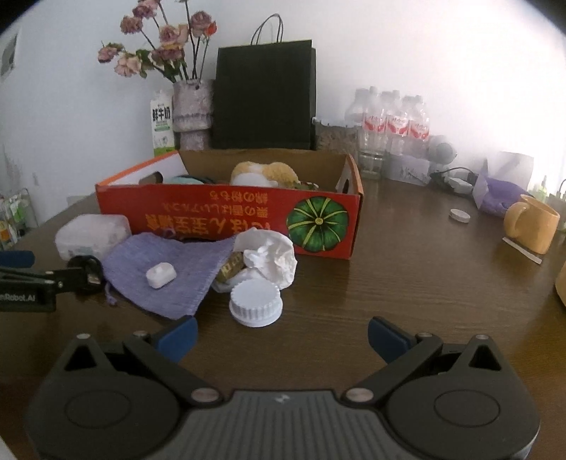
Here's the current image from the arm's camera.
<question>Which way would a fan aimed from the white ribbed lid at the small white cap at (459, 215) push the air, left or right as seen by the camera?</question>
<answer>Right</answer>
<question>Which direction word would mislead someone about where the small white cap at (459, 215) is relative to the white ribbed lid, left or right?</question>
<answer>Left</answer>
